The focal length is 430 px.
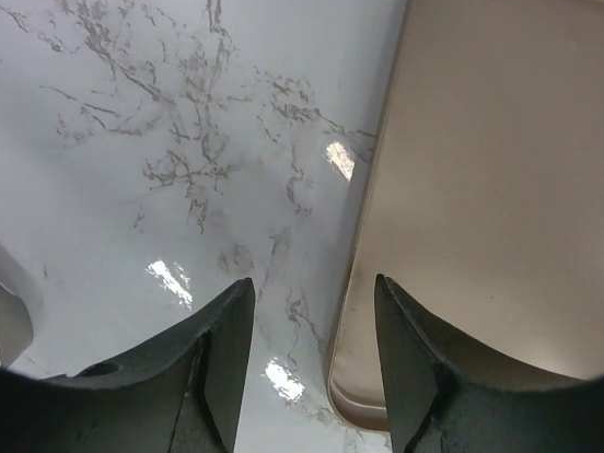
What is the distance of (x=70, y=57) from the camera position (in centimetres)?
14.4

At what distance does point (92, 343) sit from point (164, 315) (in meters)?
0.03

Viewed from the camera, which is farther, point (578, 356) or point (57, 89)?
point (578, 356)

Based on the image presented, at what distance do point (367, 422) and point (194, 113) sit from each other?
0.14 metres

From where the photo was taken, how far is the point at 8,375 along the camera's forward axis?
0.126 feet

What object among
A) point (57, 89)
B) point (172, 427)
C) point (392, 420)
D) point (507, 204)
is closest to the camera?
point (172, 427)

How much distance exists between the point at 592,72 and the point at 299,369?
164 millimetres

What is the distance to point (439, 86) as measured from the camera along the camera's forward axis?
15.8 cm

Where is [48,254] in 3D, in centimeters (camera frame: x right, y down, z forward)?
(-9.0, 1.0, 15.4)

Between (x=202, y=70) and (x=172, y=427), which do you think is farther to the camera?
(x=202, y=70)

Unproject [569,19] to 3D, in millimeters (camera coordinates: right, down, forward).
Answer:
(101, -78, 158)

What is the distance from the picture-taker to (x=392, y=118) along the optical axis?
0.517ft

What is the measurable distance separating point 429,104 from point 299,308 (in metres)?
0.09

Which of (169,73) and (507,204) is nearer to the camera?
(169,73)

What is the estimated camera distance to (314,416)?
177 millimetres

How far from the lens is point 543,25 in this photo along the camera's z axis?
0.517 feet

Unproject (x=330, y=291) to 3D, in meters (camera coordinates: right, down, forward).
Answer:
(0.011, 0.026, 0.168)

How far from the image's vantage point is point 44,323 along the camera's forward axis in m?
0.16

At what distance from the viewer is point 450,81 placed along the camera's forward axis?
0.517 feet

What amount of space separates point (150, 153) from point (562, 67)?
0.517ft

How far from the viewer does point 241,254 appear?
161mm

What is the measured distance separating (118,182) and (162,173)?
0.01 m

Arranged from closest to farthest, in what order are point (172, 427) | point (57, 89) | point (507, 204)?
point (172, 427) < point (57, 89) < point (507, 204)
